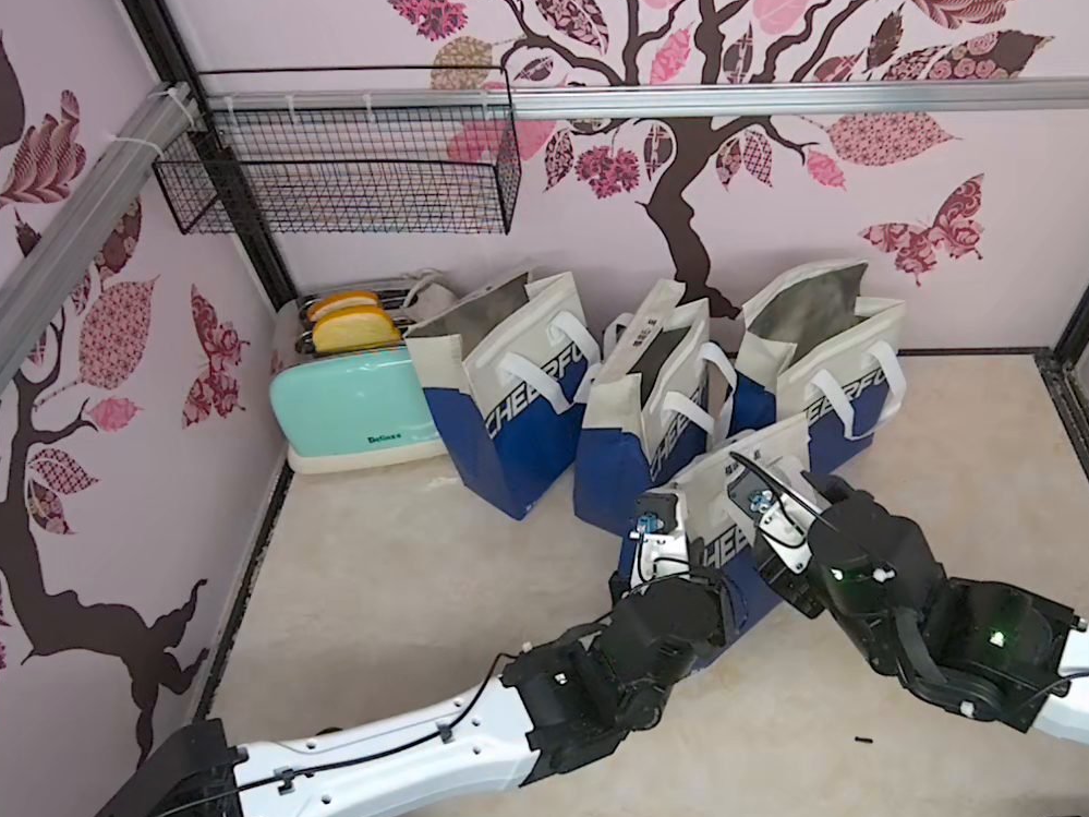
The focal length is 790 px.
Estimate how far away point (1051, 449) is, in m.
1.119
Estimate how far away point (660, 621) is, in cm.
55.1
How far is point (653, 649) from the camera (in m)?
0.547
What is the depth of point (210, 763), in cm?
43.2
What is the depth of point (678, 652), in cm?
55.3
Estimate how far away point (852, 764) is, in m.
0.849
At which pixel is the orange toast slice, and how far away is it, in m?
(331, 301), 1.026 m
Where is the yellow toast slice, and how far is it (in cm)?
(346, 329), 99.7 cm
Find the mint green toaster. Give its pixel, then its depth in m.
(331, 409), 0.997 m
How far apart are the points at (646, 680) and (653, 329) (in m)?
0.428
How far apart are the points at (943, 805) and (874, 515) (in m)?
0.480
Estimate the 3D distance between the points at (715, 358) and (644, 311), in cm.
9.8
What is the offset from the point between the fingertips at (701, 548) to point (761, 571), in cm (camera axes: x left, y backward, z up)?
-4.2, 12.5, 0.0
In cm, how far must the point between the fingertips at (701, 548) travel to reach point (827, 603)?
19.9
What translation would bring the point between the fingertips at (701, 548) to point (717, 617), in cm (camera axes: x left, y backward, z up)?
-0.1, 19.8, -2.1
